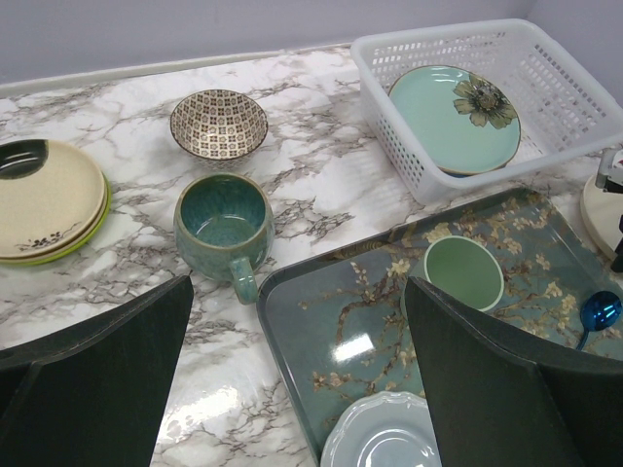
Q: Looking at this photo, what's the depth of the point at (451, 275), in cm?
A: That's 40.8 cm.
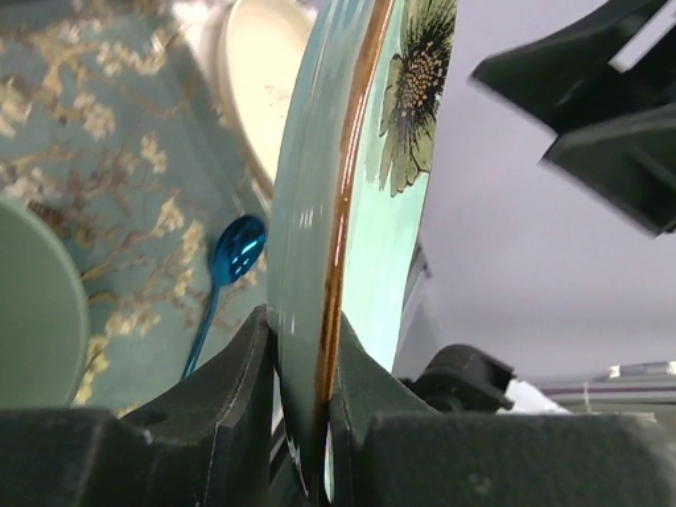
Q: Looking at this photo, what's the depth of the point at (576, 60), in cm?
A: That's 28.1 cm.
